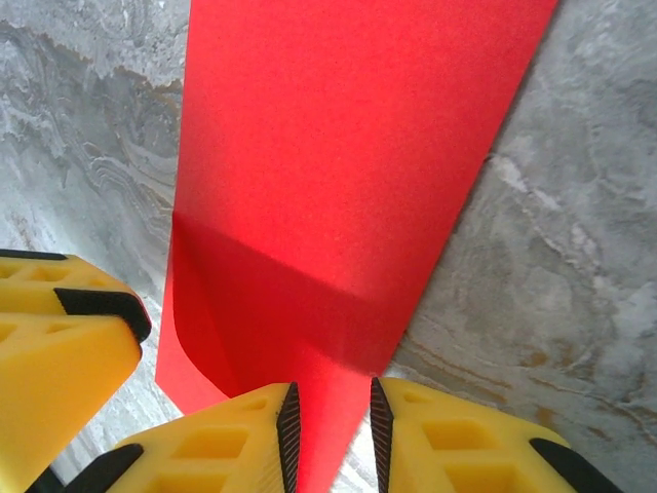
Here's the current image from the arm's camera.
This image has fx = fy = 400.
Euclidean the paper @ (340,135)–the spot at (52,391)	8.8 centimeters
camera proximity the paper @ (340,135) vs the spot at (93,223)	The paper @ (340,135)
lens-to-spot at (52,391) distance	9.0 centimeters
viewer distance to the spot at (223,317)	13.9 centimeters
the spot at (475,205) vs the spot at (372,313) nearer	The spot at (475,205)
